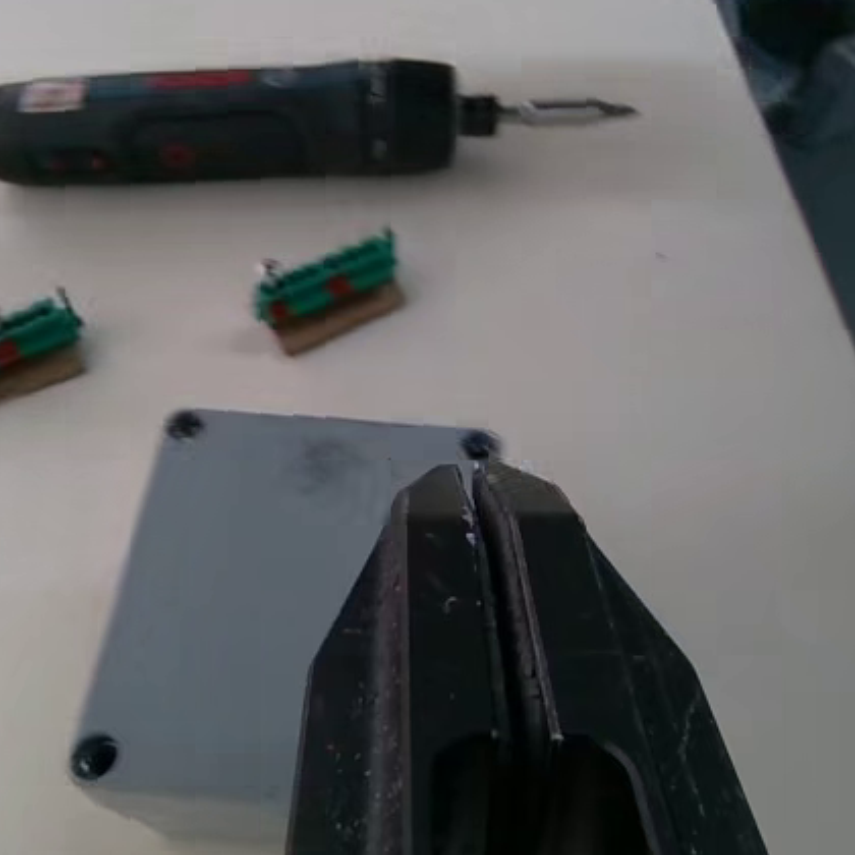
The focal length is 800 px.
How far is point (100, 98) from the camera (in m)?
0.266
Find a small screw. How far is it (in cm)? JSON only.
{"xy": [94, 754], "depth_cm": 13.8}
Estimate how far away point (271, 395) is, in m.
0.243
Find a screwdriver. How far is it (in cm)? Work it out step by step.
Pixel: (347, 117)
Edge pixels: (299, 68), (302, 176)
Apparent size = √((302 − 299)² + (176 − 68)²) = 108 px
True size ≈ 3.5 cm
Depth = focal length × true size ÷ apparent size = 800 × 3.5 ÷ 108 = 25.9 cm
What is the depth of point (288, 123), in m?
0.270
